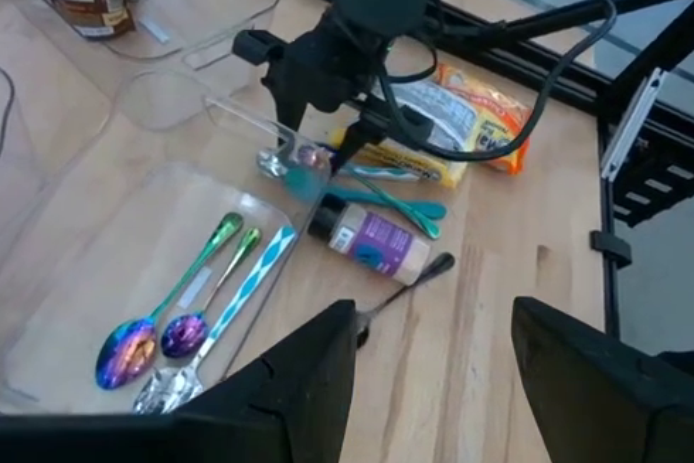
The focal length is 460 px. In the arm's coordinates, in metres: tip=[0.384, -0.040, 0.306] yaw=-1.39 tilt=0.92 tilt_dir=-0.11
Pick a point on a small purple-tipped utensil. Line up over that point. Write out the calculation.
Small purple-tipped utensil: pixel (184, 333)
Where the gripper would land: (269, 437)
Error right in the picture: about -0.076 m
Error up in the picture: about 0.072 m
Picture right, in the arm's axes = (cos(yaw), sin(yaw)) = (cos(-1.39), sin(-1.39)) = (0.180, -0.984)
Picture up, in the arm's axes = (-sin(yaw), cos(yaw)) = (0.984, 0.180)
Move = error right * picture right + error up * picture up = -0.076 * (0.180, -0.984) + 0.072 * (0.984, 0.180) = (0.057, 0.088) m
Target = tip + move = (0.384, -0.040) + (0.057, 0.088) = (0.441, 0.048) m
Length of the move = sqrt(0.057^2 + 0.088^2) = 0.105 m
Lined up to begin with (within 0.02 m)? 0.105 >= 0.02, so no
